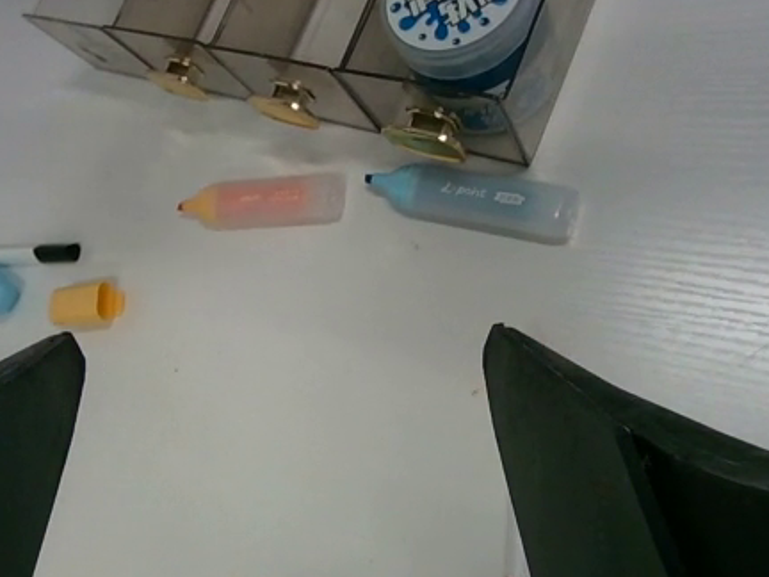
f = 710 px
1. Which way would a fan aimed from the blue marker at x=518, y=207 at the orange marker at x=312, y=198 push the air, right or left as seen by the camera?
left
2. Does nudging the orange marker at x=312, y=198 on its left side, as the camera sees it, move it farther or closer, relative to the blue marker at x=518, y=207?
closer
